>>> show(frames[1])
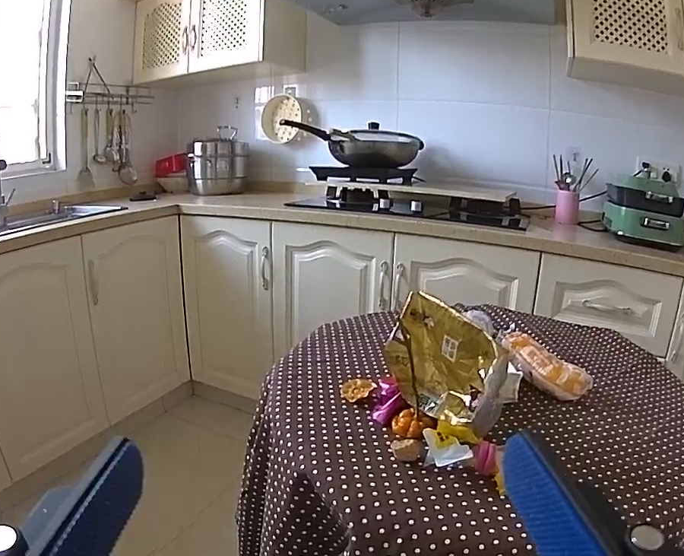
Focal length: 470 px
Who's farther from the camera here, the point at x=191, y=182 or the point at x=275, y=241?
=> the point at x=191, y=182
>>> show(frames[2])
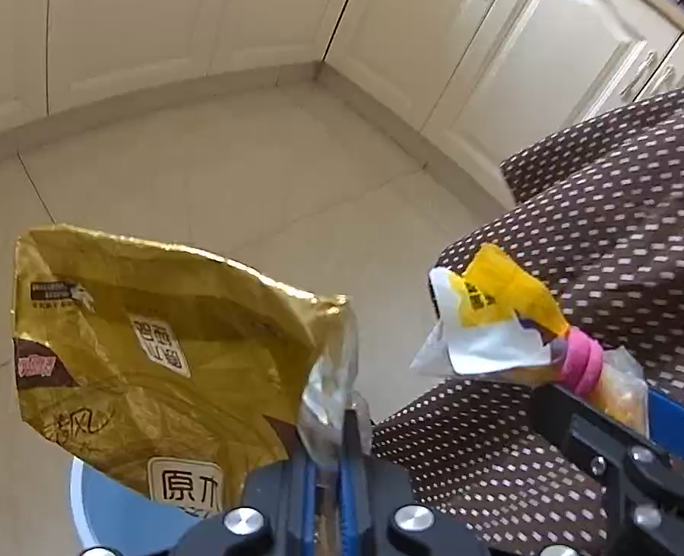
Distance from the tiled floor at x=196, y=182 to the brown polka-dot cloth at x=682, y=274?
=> ~0.91 meters
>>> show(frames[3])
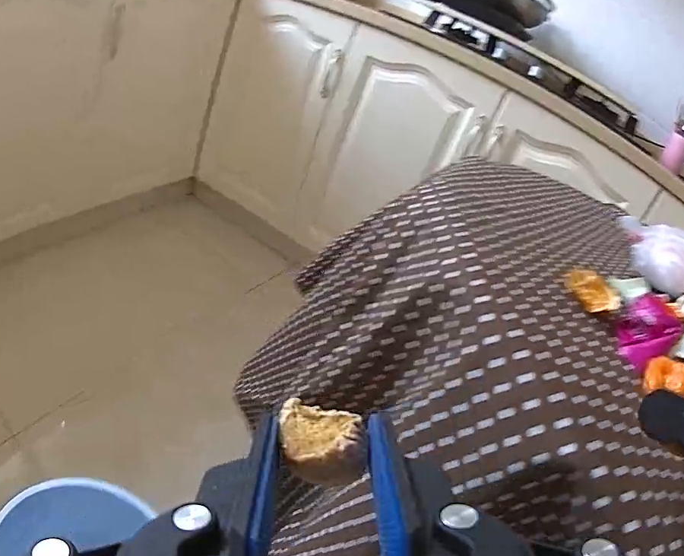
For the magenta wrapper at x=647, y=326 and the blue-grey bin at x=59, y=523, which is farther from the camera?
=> the blue-grey bin
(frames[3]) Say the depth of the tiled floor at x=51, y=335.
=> ~0.89 meters
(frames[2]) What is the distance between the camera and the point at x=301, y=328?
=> ~0.11 meters
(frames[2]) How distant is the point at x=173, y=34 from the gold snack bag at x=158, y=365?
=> ~1.02 meters
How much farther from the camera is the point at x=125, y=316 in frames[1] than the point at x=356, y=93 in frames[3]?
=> 0.30 meters
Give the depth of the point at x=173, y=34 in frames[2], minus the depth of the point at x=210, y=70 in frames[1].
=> -0.85 meters
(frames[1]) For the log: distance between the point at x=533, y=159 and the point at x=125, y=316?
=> ~1.52 meters
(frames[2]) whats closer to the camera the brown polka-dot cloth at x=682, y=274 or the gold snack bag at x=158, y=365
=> the gold snack bag
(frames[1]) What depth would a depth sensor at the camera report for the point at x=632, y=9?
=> ~1.03 meters
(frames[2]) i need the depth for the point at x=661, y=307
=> ~0.21 meters
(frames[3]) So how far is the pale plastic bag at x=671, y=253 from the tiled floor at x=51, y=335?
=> ~1.09 meters
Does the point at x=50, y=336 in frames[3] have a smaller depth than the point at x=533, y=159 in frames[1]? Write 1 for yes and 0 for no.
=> 1
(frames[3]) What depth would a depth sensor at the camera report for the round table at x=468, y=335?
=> ~0.21 meters
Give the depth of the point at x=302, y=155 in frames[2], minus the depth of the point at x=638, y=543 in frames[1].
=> 1.07 meters
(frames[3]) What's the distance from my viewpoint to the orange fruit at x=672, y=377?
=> ~0.15 meters
